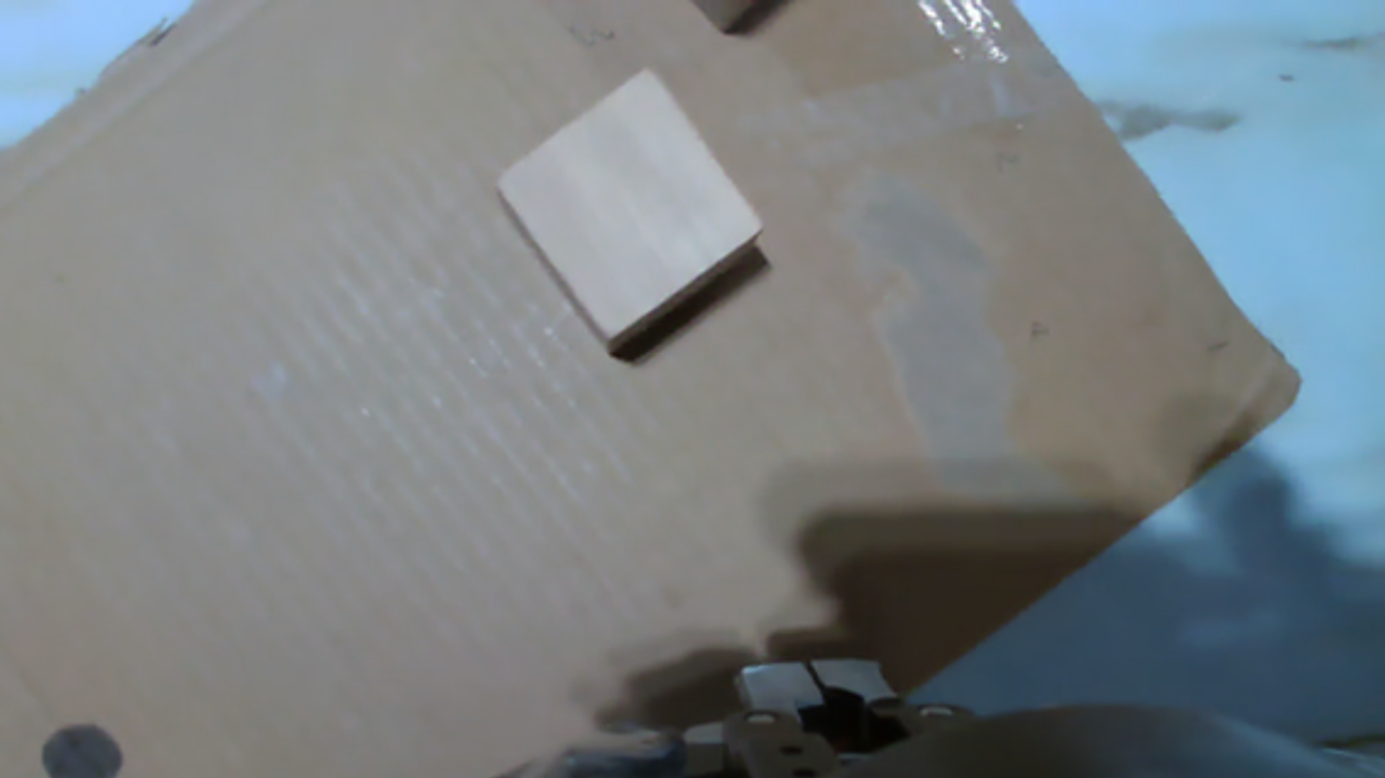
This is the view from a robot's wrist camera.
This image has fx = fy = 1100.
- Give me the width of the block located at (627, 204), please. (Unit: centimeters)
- About 4.8 cm
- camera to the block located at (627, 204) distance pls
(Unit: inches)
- About 10.8 in
